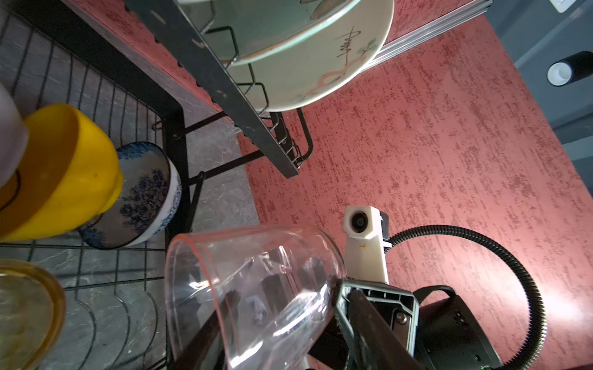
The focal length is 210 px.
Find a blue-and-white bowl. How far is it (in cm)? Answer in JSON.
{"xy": [140, 213], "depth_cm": 26.9}
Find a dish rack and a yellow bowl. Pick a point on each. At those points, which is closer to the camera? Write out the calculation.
Dish rack: at (60, 64), depth ≈ 26.1 cm
Yellow bowl: at (65, 185), depth ≈ 14.9 cm
Comparison: 14.9 < 26.1
Closer: yellow bowl
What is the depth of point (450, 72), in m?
0.694
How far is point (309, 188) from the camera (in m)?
0.769
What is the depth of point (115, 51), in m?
0.285
